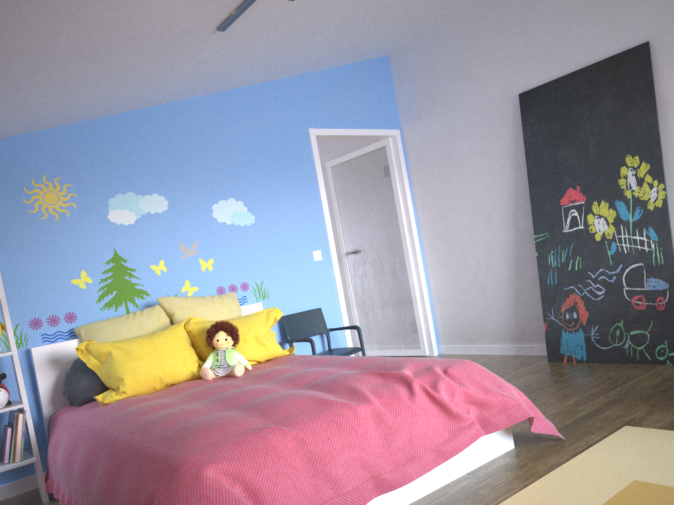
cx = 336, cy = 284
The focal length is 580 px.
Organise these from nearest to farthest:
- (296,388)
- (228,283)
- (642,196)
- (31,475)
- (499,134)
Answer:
1. (296,388)
2. (31,475)
3. (642,196)
4. (228,283)
5. (499,134)

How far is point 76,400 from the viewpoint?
3.21 metres

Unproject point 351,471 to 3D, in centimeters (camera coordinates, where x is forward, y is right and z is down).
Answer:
(204, 5, 66)

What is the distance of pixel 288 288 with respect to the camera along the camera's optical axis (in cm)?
454

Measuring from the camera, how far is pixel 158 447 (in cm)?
208

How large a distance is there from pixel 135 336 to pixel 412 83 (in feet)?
11.0

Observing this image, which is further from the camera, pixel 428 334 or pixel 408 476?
pixel 428 334

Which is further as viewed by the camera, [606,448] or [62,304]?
[62,304]

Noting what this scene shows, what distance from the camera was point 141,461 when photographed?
2071mm

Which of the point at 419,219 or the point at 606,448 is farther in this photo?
the point at 419,219

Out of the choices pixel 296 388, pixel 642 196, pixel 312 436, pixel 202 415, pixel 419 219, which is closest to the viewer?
pixel 312 436

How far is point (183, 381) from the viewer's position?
10.8ft

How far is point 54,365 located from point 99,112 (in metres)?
1.58

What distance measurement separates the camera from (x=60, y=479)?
2.90 meters

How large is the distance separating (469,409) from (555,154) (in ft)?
8.15

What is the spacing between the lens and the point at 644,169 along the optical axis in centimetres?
369

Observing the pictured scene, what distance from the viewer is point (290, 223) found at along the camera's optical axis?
460cm

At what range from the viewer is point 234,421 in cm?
215

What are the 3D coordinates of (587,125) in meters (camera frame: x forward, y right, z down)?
(3.97, 1.71, -1.09)

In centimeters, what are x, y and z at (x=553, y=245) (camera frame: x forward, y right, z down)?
(423, 157, -28)

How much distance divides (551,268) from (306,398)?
2.63 m

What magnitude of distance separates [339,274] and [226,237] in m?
1.04

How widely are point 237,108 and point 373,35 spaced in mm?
1158
